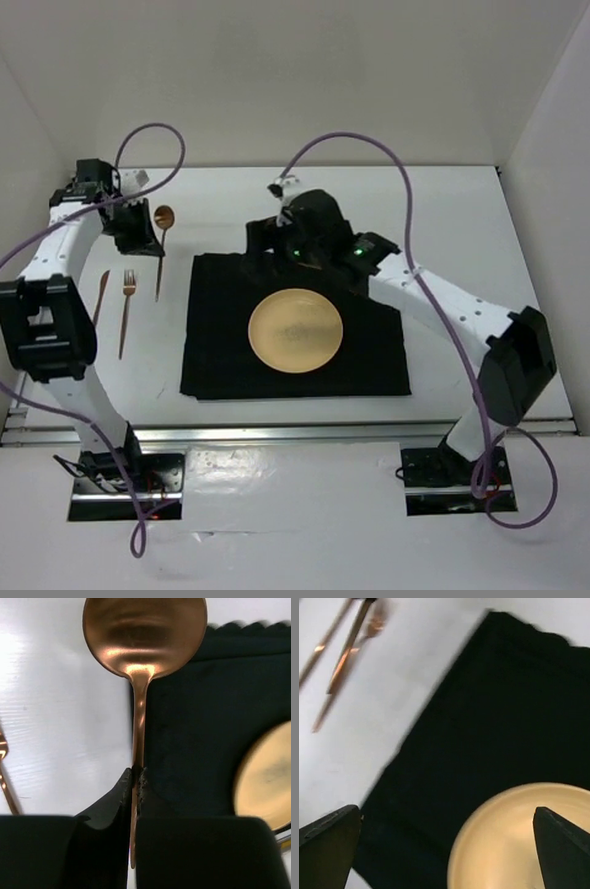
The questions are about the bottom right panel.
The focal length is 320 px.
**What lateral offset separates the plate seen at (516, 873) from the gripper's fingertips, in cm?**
That's 6.7 cm right.

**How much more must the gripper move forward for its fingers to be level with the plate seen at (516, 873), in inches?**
Approx. 2.2 in.

